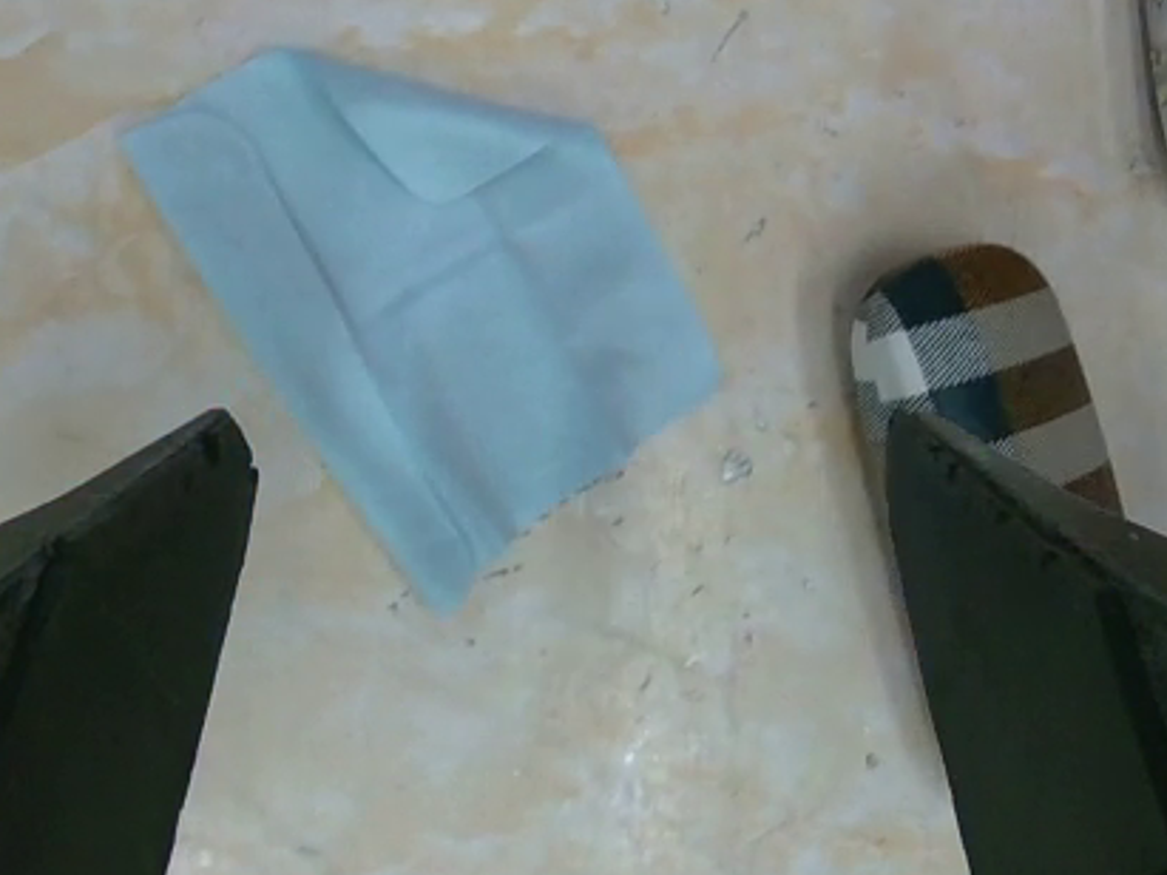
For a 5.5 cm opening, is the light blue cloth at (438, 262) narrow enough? No
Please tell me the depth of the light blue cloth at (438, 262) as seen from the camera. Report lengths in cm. 28.3 cm
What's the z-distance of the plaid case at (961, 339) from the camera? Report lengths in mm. 282 mm
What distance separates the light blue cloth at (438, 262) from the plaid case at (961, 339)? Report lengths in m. 0.135 m
